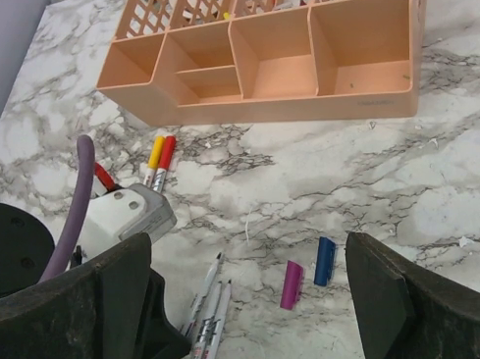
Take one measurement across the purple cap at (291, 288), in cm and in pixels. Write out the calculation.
True size ≈ 4.0 cm
Edge pixels: (288, 309), (296, 263)
Size in the image = √((296 − 288)² + (309 − 263)²) = 47 px
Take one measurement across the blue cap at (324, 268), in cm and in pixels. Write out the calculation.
True size ≈ 4.1 cm
Edge pixels: (322, 286), (328, 238)
Size in the image = √((328 − 322)² + (286 − 238)²) = 48 px
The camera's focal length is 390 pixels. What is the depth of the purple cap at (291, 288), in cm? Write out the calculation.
Distance from the camera = focal length × true size ÷ size in the image = 390 × 4.0 ÷ 47 = 33.2 cm
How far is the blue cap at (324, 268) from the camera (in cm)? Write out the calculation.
Distance from the camera = focal length × true size ÷ size in the image = 390 × 4.1 ÷ 48 = 33.3 cm
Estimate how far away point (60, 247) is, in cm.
16.1
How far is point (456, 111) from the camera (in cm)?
33.5
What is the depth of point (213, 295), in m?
0.38
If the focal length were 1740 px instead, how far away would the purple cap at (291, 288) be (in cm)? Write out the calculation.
Distance from the camera = focal length × true size ÷ size in the image = 1740 × 4.0 ÷ 47 = 148.1 cm
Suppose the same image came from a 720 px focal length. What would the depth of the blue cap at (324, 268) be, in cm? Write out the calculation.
Distance from the camera = focal length × true size ÷ size in the image = 720 × 4.1 ÷ 48 = 61.5 cm
